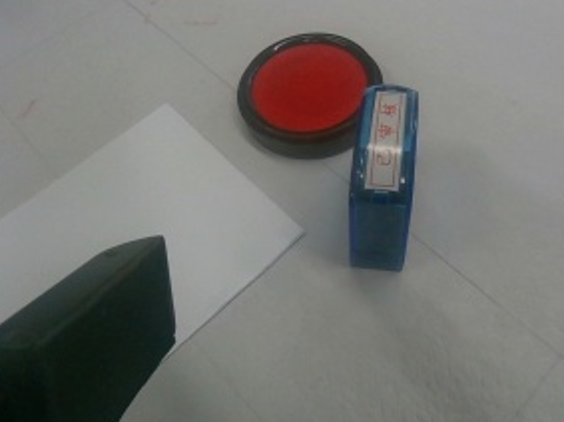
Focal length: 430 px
Query: For someone facing the lens head-on, which arm, right or left, would have to reach across their body to touch the blue self-inking stamp?
Result: Right.
Query: When the blue self-inking stamp is dragged toward the photo's centre, which side of it leads, left or right?
Result: Left.
